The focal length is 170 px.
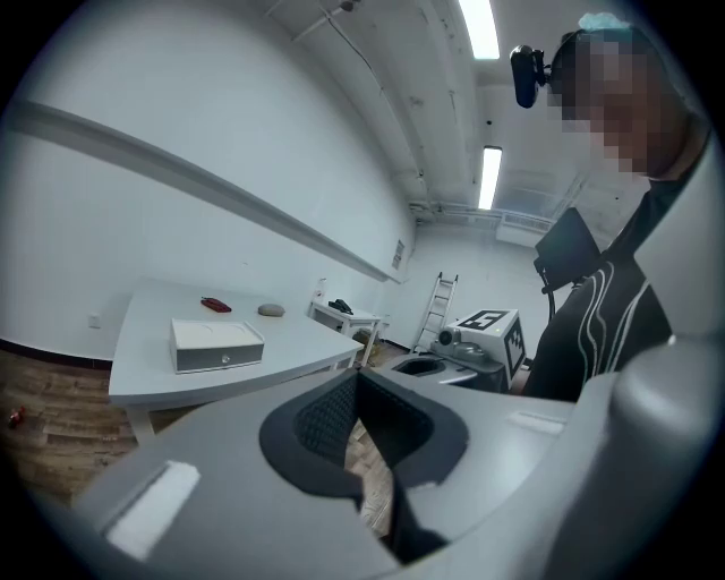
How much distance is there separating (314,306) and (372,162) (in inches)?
76.74

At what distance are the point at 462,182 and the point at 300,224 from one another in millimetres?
2534

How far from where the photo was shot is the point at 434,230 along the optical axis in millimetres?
3490

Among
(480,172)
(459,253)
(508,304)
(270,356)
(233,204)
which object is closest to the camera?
(270,356)

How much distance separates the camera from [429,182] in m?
2.47

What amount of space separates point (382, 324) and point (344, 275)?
168.9 cm

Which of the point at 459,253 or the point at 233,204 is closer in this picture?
the point at 233,204

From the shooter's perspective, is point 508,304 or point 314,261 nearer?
point 314,261

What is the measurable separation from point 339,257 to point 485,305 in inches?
110.81

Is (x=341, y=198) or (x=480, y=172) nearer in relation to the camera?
(x=341, y=198)

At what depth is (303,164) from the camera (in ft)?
3.98

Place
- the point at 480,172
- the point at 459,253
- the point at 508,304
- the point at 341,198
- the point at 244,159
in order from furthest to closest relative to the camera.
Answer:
the point at 459,253 → the point at 508,304 → the point at 480,172 → the point at 341,198 → the point at 244,159

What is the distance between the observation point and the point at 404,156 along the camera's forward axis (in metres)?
2.00

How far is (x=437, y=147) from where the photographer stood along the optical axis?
180.8 cm

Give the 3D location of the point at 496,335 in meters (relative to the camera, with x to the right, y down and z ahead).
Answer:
(0.127, 0.045, 0.135)

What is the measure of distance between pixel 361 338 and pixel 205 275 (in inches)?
94.83

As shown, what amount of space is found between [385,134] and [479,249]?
2692 millimetres

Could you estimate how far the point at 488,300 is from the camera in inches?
110.90

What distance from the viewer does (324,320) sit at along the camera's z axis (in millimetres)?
2139

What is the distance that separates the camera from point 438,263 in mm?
3372

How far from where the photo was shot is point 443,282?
326.2 cm

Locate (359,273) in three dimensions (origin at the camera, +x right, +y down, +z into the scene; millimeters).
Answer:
(-44, -220, 2512)

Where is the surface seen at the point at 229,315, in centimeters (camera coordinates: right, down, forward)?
(-63.1, 12.9, 68.6)
